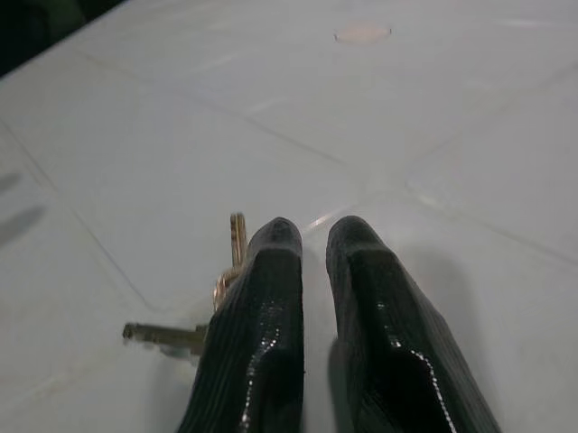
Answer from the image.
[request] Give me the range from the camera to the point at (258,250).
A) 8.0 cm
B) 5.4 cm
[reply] A
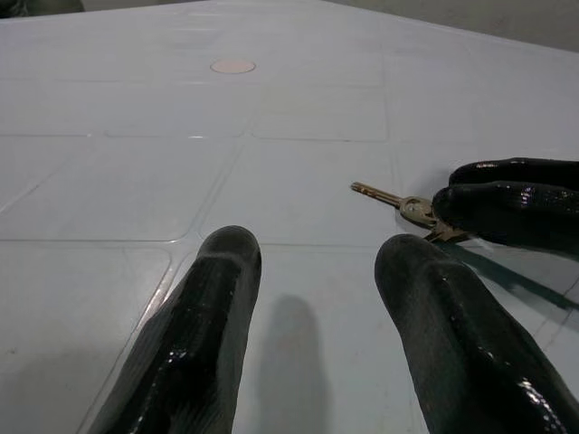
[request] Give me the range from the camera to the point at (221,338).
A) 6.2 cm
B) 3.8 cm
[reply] A
